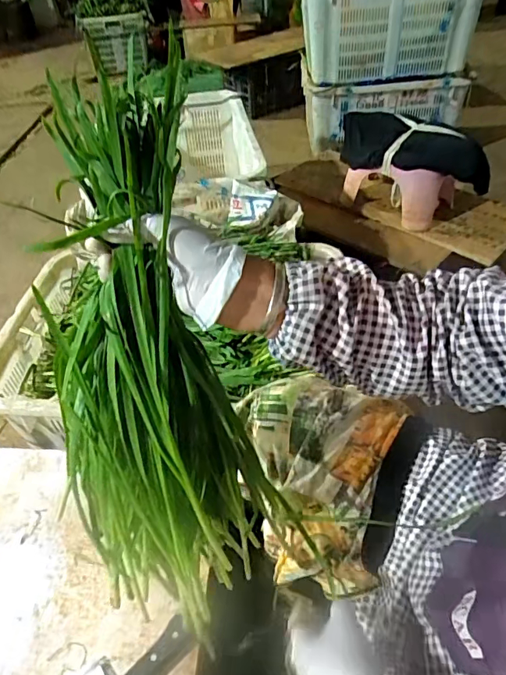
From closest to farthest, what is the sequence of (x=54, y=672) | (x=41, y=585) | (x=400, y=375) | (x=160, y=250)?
1. (x=160, y=250)
2. (x=400, y=375)
3. (x=54, y=672)
4. (x=41, y=585)

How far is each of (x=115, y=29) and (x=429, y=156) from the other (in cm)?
191.9

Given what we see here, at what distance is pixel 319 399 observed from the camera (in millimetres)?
589

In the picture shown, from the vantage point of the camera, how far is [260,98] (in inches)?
87.22

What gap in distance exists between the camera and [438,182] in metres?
1.283

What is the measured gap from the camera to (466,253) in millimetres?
1323

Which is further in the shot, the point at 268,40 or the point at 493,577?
the point at 268,40

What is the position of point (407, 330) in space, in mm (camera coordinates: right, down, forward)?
(130, -6, 392)

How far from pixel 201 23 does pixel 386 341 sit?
2.570 m

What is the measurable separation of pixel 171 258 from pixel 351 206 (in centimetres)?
114.5

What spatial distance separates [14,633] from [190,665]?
0.226 metres

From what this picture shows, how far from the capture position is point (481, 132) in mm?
2198

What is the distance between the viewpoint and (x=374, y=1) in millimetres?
1481

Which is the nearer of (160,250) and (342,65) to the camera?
(160,250)

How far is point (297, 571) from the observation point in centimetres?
61.2

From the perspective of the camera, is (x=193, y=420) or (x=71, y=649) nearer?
(x=193, y=420)

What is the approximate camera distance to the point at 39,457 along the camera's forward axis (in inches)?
29.91

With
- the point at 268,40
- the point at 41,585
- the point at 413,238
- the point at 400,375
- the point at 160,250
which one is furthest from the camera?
the point at 268,40

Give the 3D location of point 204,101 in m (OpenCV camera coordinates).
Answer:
(-0.151, -0.740, 1.462)

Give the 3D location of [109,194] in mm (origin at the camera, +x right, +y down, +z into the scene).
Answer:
(-118, -117, 383)

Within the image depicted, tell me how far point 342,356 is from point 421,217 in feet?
3.620

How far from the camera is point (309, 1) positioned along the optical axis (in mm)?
1375

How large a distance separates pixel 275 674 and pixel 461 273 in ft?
2.117
